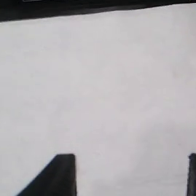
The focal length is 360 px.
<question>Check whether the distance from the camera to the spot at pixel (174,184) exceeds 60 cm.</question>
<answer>no</answer>
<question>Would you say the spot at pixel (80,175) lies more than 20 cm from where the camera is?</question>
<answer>yes</answer>
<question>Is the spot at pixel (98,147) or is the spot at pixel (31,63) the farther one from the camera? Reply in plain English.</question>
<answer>Of the spot at pixel (98,147) and the spot at pixel (31,63), the one farther from the camera is the spot at pixel (31,63).</answer>
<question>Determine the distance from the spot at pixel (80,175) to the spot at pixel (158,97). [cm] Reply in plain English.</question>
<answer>In the real scene, the spot at pixel (80,175) and the spot at pixel (158,97) are separated by 14.6 cm, point to point.</answer>
